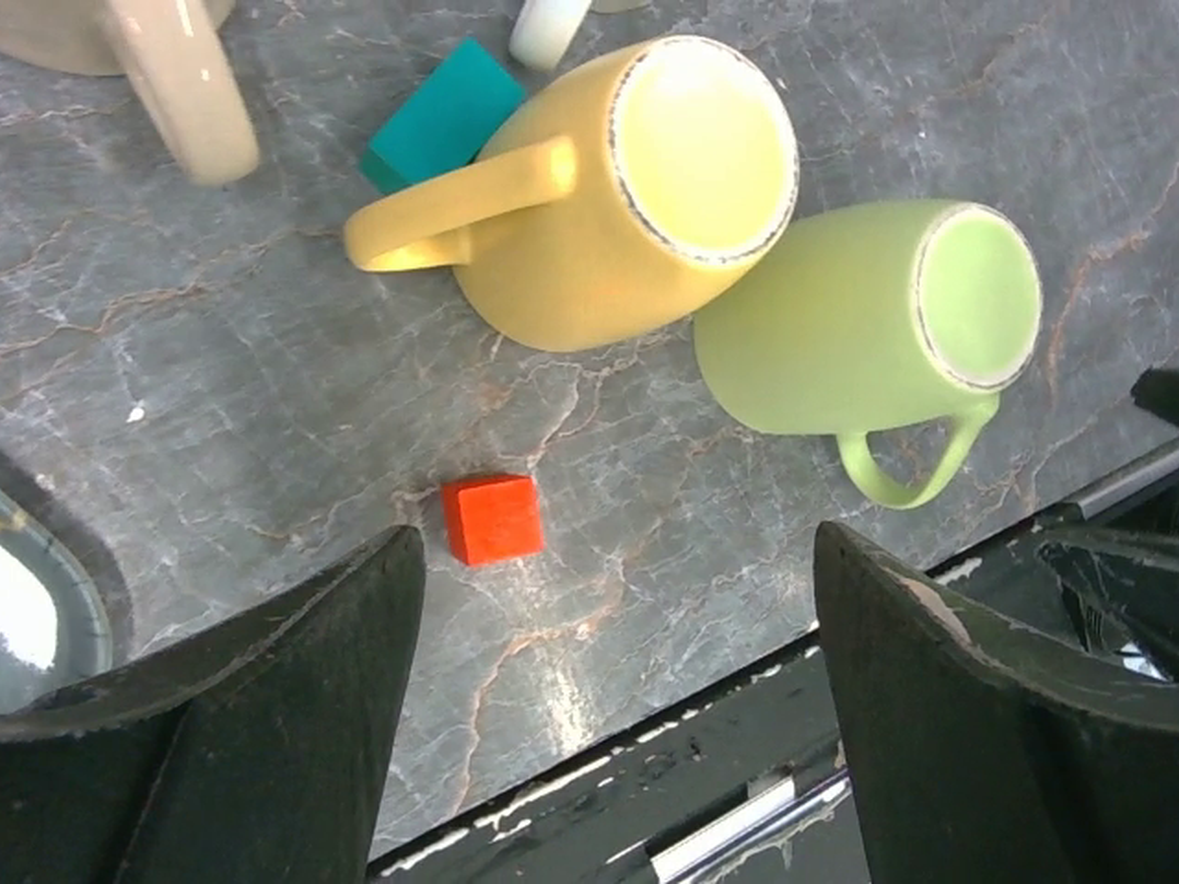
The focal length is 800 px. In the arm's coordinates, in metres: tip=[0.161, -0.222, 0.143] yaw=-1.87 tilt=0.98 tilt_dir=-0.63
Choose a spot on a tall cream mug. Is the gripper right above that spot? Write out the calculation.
Tall cream mug: at (139, 37)
Going straight down, the gripper lands at: (463, 512)
Offset right in the image ≈ -0.083 m
Offset up in the image ≈ 0.104 m
Image right, in the arm's axes = (cos(yaw), sin(yaw)) = (cos(-1.87), sin(-1.87)) = (-0.295, -0.956)
Image up, in the arm's axes = (-sin(yaw), cos(yaw)) = (0.956, -0.295)
Move = offset right × image right + offset up × image up = -0.083 × (-0.295, -0.956) + 0.104 × (0.956, -0.295) = (0.124, 0.049) m
New position = tip + move = (0.161, -0.222) + (0.124, 0.049) = (0.285, -0.173) m
Distance to move = √(0.124² + 0.049²) = 0.133 m
Lined up (within 0.02 m)? 0.133 ≥ 0.02, so no
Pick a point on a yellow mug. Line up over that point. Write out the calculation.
Yellow mug: at (616, 210)
Going straight down, the gripper lands at: (463, 512)
Offset right in the image ≈ 0.016 m
Offset up in the image ≈ 0.074 m
Image right, in the arm's axes = (cos(yaw), sin(yaw)) = (cos(-1.87), sin(-1.87)) = (-0.295, -0.956)
Image up, in the arm's axes = (-sin(yaw), cos(yaw)) = (0.956, -0.295)
Move = offset right × image right + offset up × image up = 0.016 × (-0.295, -0.956) + 0.074 × (0.956, -0.295) = (0.066, -0.037) m
New position = tip + move = (0.161, -0.222) + (0.066, -0.037) = (0.227, -0.259) m
Distance to move = √(0.066² + (-0.037)²) = 0.076 m
Already lined up (within 0.02 m)? 0.076 ≥ 0.02, so no
